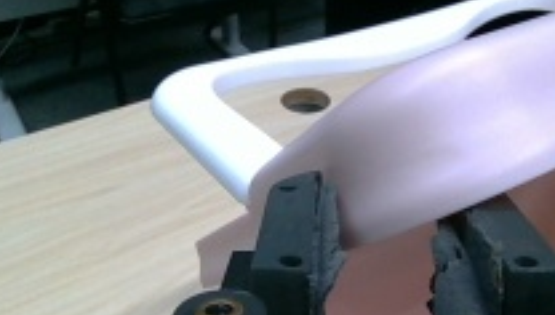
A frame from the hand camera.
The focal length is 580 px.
Less than 0.2 metres between the lens and point (92,313)?

no

Less than 0.2 metres between the lens and point (118,305)?

no

Less than 0.05 metres between the lens and point (460,300)?

no

Less than 0.8 metres between the lens and point (20,156)?

yes

Less than 5 metres between the lens and point (196,41)?

yes

Less than 0.2 metres between the lens and point (313,172)?

yes

Please determine how far apart point (20,156) and point (196,41) are. No need to be exact.

1.62 metres

